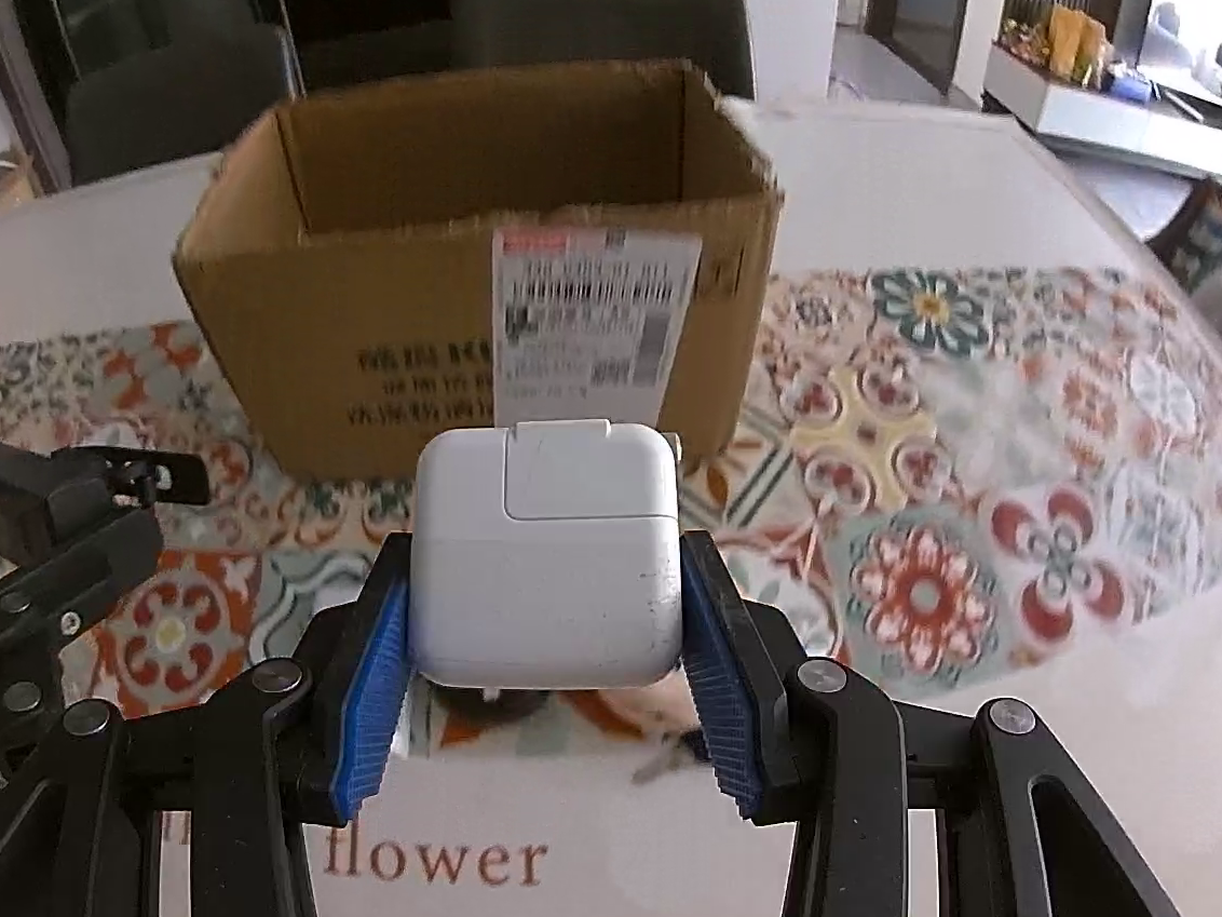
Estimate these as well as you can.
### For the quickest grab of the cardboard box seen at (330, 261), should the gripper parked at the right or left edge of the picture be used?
left

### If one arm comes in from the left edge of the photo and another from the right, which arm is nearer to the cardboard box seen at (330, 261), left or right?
left

